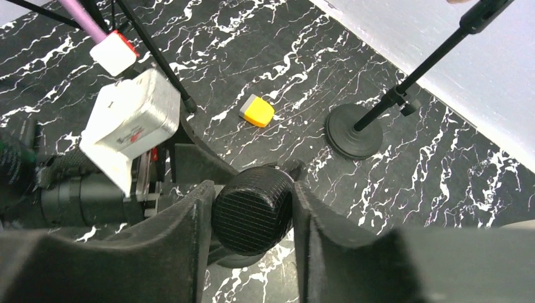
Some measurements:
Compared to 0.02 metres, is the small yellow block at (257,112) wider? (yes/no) Yes
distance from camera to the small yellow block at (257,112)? About 0.47 metres from the camera.
